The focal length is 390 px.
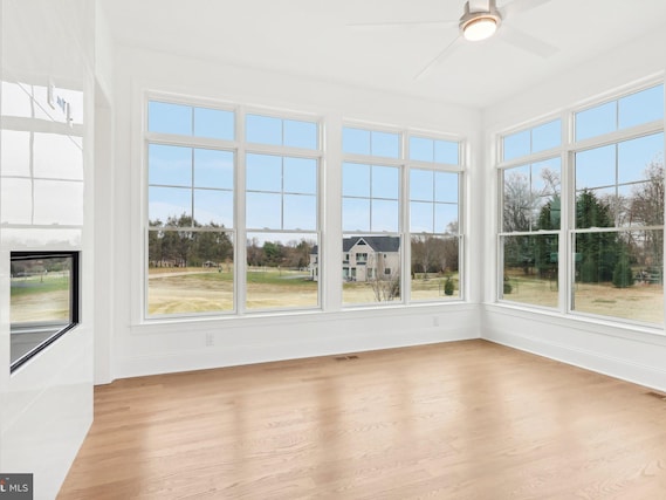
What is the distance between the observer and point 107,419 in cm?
278

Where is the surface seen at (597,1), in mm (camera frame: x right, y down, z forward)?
(2087, -1960, 3114)

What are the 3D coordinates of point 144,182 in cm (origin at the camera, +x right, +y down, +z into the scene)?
(-191, -69, 392)

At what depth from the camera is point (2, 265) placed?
4.34 ft

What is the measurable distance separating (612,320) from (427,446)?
2.84 m

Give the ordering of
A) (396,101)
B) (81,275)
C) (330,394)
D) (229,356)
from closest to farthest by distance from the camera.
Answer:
1. (81,275)
2. (330,394)
3. (229,356)
4. (396,101)

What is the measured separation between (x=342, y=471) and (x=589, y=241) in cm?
369

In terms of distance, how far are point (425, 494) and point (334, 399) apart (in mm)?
1312

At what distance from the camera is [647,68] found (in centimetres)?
364

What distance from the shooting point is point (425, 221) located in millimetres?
5272

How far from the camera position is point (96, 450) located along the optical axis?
235cm

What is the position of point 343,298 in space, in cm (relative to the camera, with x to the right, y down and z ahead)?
(13, 59, 480)

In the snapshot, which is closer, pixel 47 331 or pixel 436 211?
pixel 47 331

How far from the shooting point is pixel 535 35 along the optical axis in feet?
11.8

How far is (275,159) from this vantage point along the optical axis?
4.48 meters

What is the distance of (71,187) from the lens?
6.91ft

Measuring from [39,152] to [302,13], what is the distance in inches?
95.9

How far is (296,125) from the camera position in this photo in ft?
15.0

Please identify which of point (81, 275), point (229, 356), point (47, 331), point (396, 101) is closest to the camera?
point (47, 331)

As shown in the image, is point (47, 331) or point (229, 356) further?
point (229, 356)

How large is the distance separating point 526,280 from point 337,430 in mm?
3464

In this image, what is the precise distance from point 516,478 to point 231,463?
5.17ft
